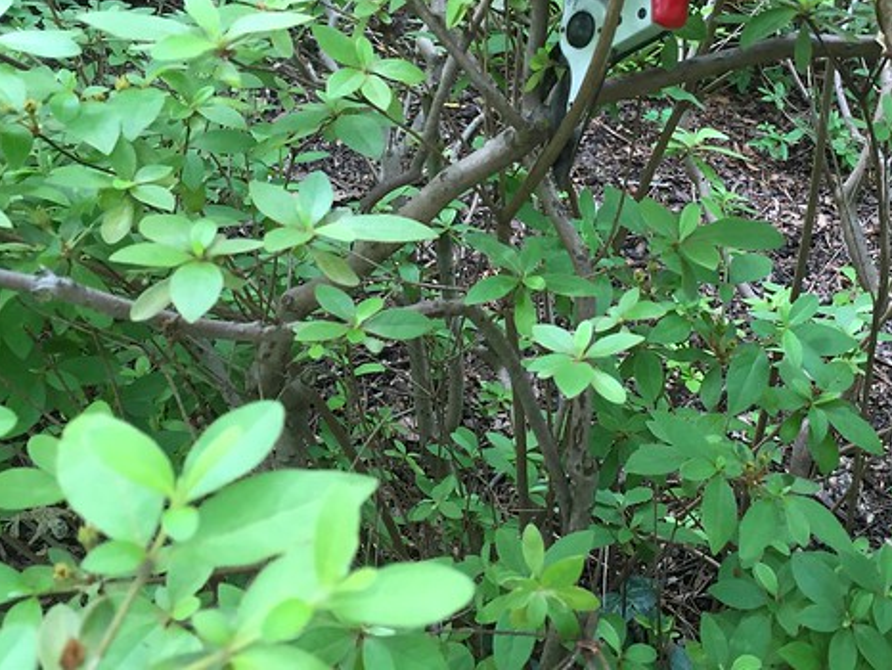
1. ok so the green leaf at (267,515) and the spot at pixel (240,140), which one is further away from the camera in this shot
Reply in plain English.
Seen from the camera, of the green leaf at (267,515) and the spot at pixel (240,140) the further one is the spot at pixel (240,140).
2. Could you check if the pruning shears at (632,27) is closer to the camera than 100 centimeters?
Yes.
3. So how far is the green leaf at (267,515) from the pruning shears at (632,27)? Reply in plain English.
Measured in 3D, the distance from the green leaf at (267,515) to the pruning shears at (632,27) is 27.8 centimeters.
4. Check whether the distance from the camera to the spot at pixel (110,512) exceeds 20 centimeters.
Yes.
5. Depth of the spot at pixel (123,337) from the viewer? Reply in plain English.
The depth of the spot at pixel (123,337) is 58.9 centimeters.
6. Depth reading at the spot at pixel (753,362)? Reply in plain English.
From the lens, the spot at pixel (753,362) is about 61.8 centimeters away.
